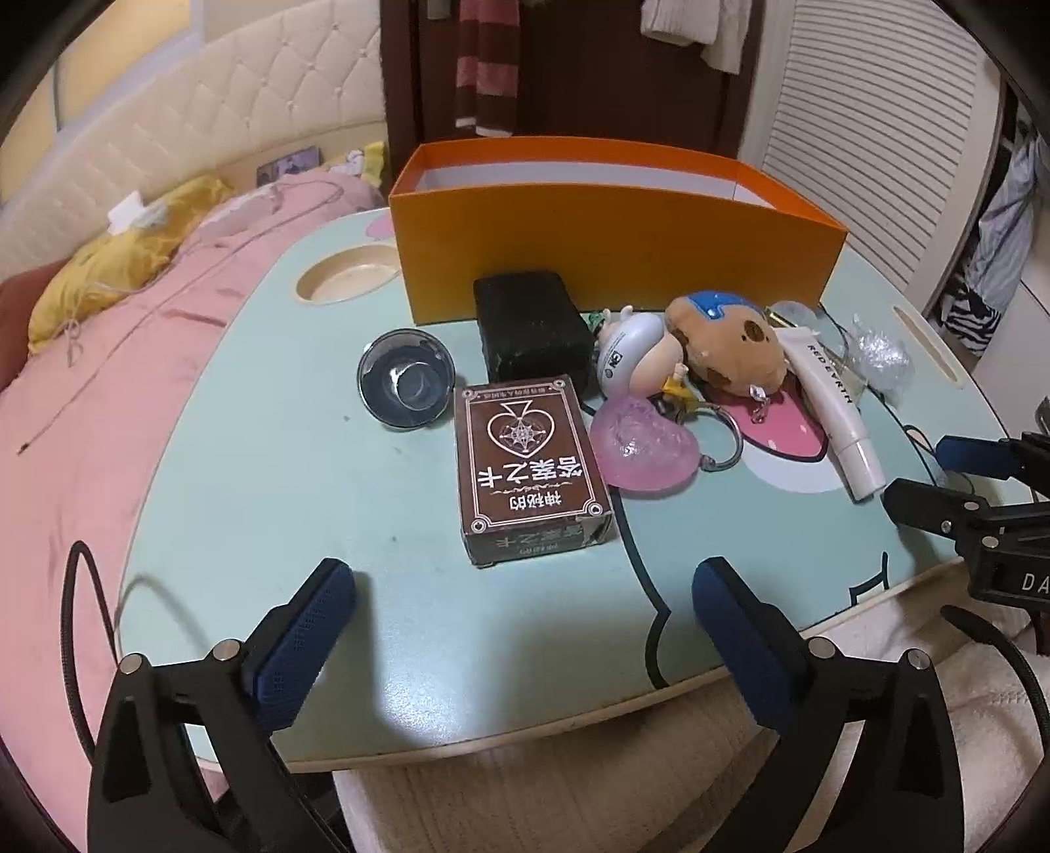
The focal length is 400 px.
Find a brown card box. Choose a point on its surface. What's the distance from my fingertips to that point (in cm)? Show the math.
Where the fingertips would meet: at (523, 551), depth ≈ 13.1 cm
Brown card box: at (533, 496), depth ≈ 10.4 cm
Ahead = object depth - fingertip depth = 10.4 - 13.1 = -2.7 cm
Right of the fingertips ≈ 0.3 cm
Down from the fingertips ≈ -2.2 cm
Total distance = √(ahead² + right² + down²) = √((-2.7)² + 0.3² + (-2.2)²) = 3.5 cm
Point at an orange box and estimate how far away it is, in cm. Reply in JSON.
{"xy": [636, 223], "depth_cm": 14.8}
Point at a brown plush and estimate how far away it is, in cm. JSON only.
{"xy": [734, 353], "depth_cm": 13.8}
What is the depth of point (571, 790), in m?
0.080
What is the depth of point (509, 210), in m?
0.140
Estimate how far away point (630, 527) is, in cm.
12.1
